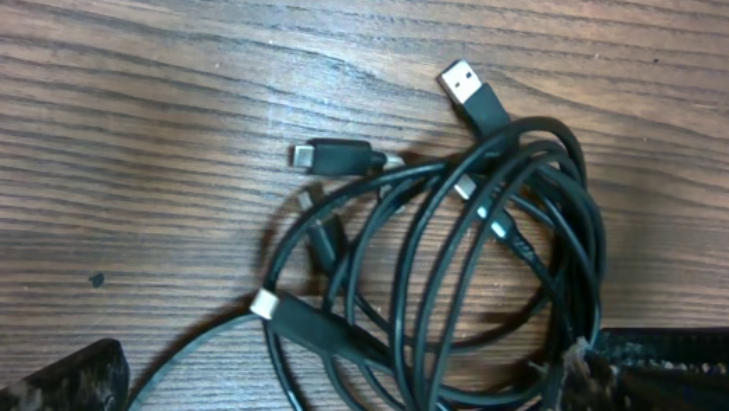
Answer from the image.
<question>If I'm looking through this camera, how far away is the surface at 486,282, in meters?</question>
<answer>0.192</answer>
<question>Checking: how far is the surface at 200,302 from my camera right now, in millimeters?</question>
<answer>156</answer>
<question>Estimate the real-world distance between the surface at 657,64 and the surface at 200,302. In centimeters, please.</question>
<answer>21.7</answer>
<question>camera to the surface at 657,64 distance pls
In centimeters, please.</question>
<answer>20.3</answer>
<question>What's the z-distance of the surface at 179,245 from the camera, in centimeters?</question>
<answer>15.1</answer>
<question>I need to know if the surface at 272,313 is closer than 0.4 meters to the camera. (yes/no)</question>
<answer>yes</answer>
